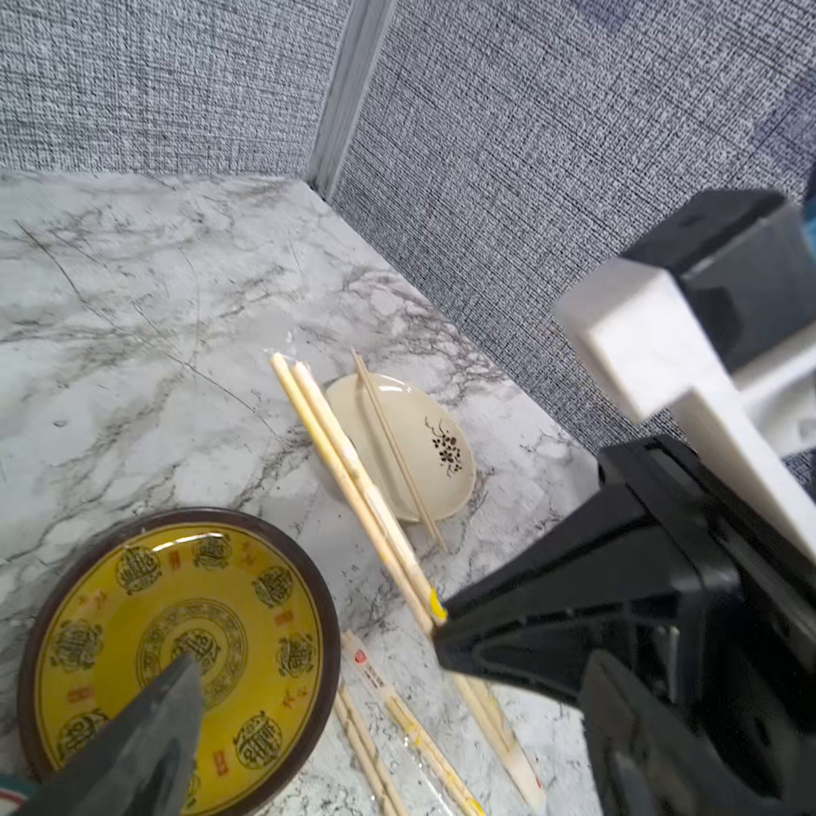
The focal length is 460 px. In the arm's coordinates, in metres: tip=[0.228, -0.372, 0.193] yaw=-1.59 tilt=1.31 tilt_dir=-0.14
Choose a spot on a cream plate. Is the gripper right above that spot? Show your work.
Cream plate: at (426, 429)
Spot straight below the gripper: (219, 813)
Offset right in the picture ≈ 0.121 m
Offset up in the picture ≈ 0.270 m
Picture right, in the arm's axes = (cos(yaw), sin(yaw)) = (cos(-1.59), sin(-1.59)) = (-0.019, -1.000)
Picture up, in the arm's axes = (-sin(yaw), cos(yaw)) = (1.000, -0.019)
Move = offset right × picture right + offset up × picture up = 0.121 × (-0.019, -1.000) + 0.270 × (1.000, -0.019) = (0.268, -0.126) m
New position = tip + move = (0.228, -0.372) + (0.268, -0.126) = (0.496, -0.498) m
Distance to move = √(0.268² + (-0.126)²) = 0.296 m
Lined up (within 0.02 m)? 0.296 ≥ 0.02, so no
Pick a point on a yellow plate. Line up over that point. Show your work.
Yellow plate: at (199, 582)
Spot straight below the gripper: (219, 813)
Offset right in the picture ≈ -0.036 m
Offset up in the picture ≈ 0.093 m
Picture right, in the arm's axes = (cos(yaw), sin(yaw)) = (cos(-1.59), sin(-1.59)) = (-0.019, -1.000)
Picture up, in the arm's axes = (-sin(yaw), cos(yaw)) = (1.000, -0.019)
Move = offset right × picture right + offset up × picture up = -0.036 × (-0.019, -1.000) + 0.093 × (1.000, -0.019) = (0.094, 0.034) m
New position = tip + move = (0.228, -0.372) + (0.094, 0.034) = (0.322, -0.338) m
Distance to move = √(0.094² + 0.034²) = 0.100 m
Already lined up (within 0.02 m)? 0.100 ≥ 0.02, so no
